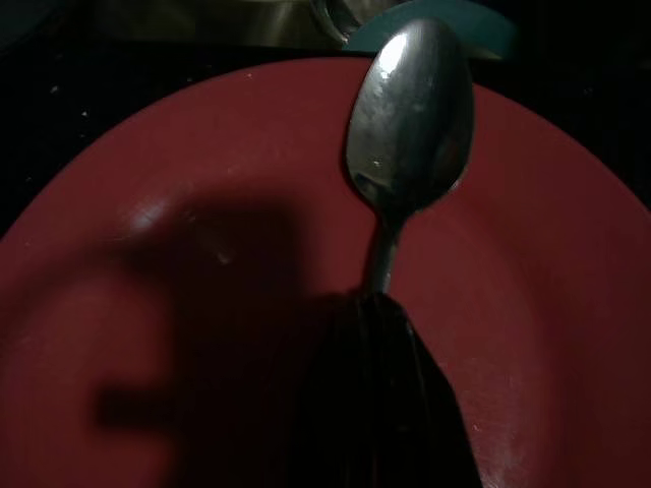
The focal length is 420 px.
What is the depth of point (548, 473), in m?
0.111
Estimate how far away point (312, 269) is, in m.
0.124
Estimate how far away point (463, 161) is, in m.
0.118
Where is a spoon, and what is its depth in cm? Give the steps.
Pixel: (412, 121)
Opposite edges: (395, 253), (424, 20)
Size in pixels = √((424 − 395)² + (253 − 20)²) = 235 px
Real size ≈ 6.8 cm
Depth = focal length × real size / size in pixels = 420 × 6.8 / 235 = 12.2 cm
